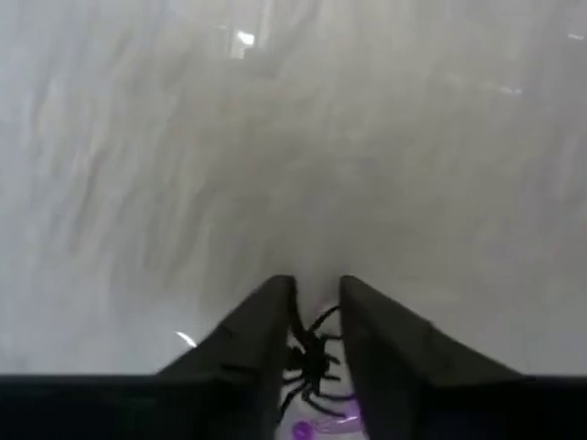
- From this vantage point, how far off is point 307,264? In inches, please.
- It's roughly 3.1 inches from the lens.
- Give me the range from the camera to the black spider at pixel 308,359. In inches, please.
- Approximately 3.4 inches.
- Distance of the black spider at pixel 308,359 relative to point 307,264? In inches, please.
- They're about 0.9 inches apart.
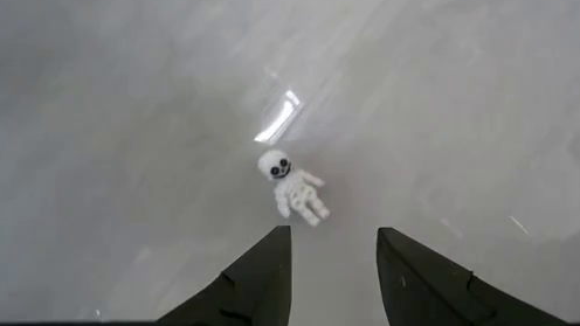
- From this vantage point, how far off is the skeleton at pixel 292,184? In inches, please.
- It's roughly 6.0 inches from the lens.
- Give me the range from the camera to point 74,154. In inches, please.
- Approximately 5.3 inches.
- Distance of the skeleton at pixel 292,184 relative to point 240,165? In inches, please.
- They're about 0.9 inches apart.
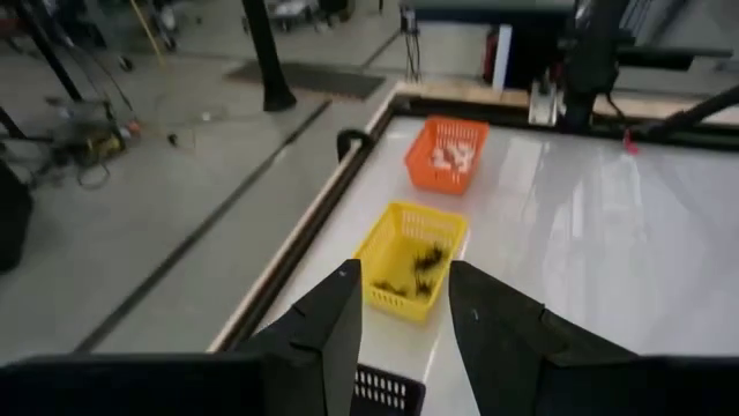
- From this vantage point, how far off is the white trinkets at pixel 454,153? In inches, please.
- It's roughly 27.1 inches from the lens.
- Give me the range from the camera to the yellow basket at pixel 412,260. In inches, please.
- Approximately 20.2 inches.
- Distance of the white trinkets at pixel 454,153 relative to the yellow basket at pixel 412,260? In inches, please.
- They're about 10.4 inches apart.
